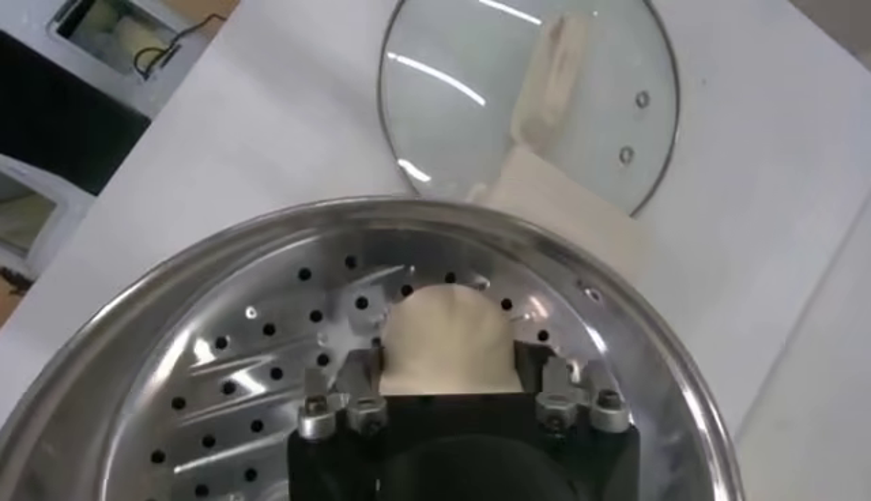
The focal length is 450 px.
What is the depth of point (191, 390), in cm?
22.5
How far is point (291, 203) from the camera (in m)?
0.38
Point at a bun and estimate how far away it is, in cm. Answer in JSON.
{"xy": [445, 336], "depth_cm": 22.6}
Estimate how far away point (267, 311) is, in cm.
23.0
